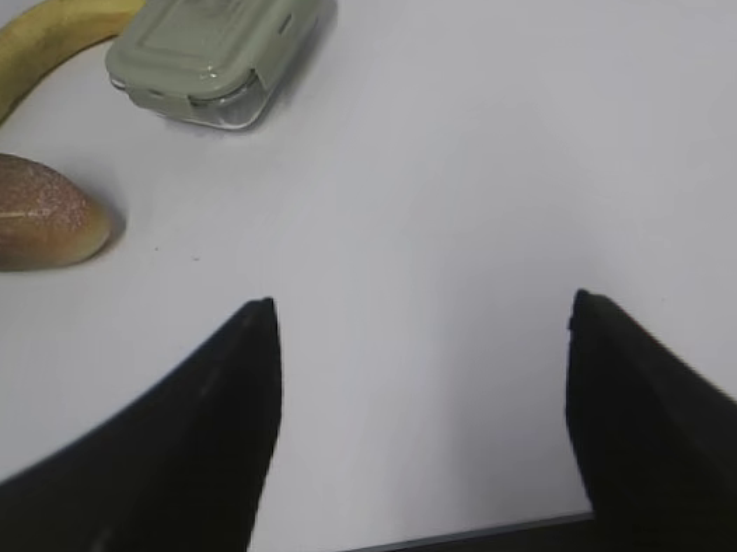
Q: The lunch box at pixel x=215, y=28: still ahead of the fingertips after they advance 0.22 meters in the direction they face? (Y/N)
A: Y.
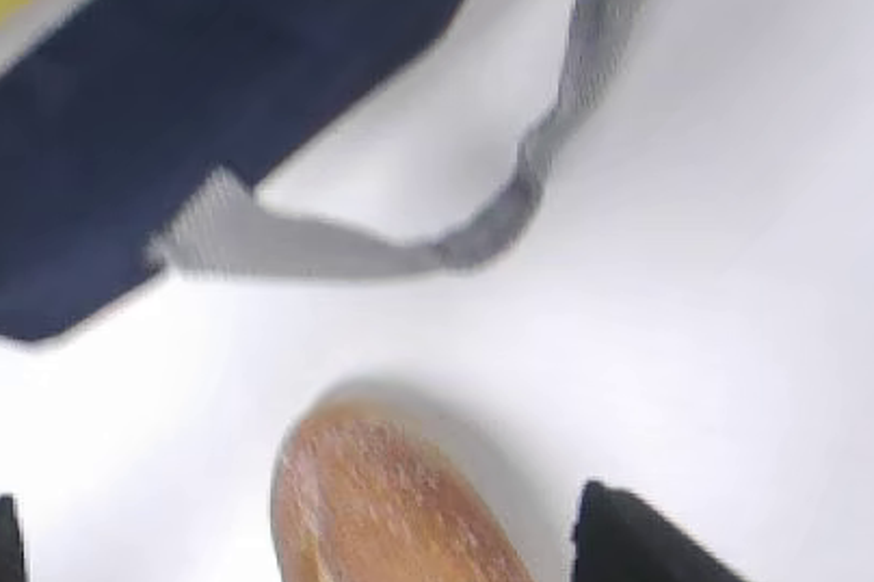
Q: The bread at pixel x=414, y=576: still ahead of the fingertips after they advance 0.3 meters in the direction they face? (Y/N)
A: N.
